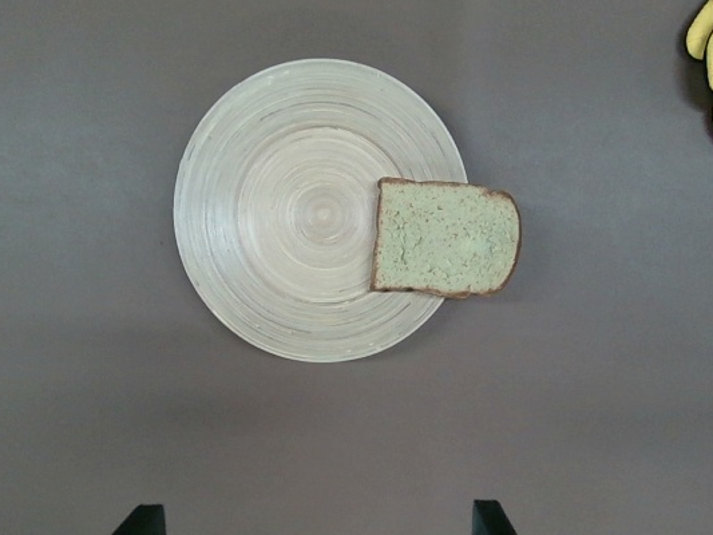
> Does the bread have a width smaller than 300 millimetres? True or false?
true
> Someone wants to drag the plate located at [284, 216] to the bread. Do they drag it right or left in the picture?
right
